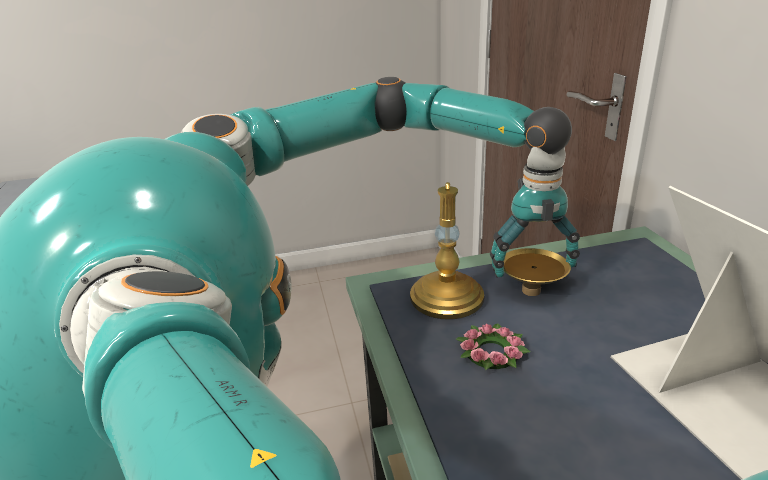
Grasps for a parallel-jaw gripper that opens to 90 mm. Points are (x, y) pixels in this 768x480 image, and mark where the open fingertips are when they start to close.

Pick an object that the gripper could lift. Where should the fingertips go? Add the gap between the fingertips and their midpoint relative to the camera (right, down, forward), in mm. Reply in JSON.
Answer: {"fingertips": [[486, 349], [511, 376]], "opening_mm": 65, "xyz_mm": [168, 180, 794]}

